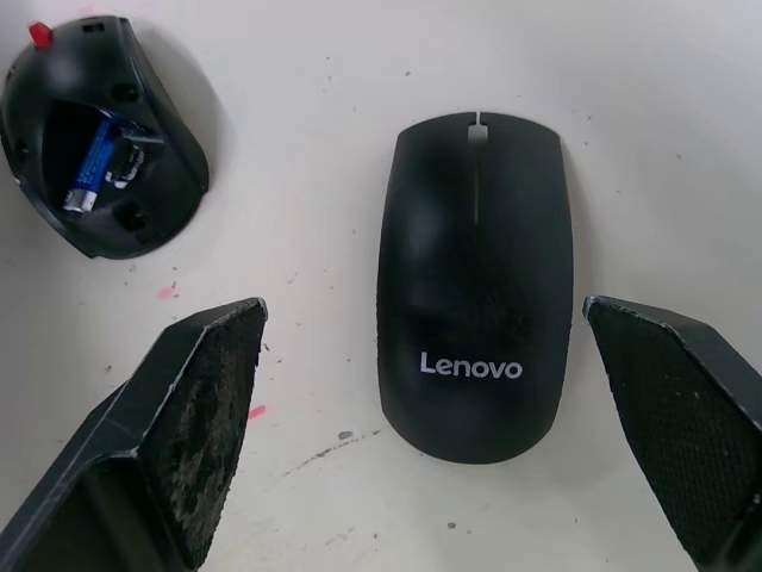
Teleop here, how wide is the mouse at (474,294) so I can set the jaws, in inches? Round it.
2 inches.
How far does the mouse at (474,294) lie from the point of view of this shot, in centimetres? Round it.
13 centimetres.
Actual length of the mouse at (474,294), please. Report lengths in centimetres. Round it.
11 centimetres.
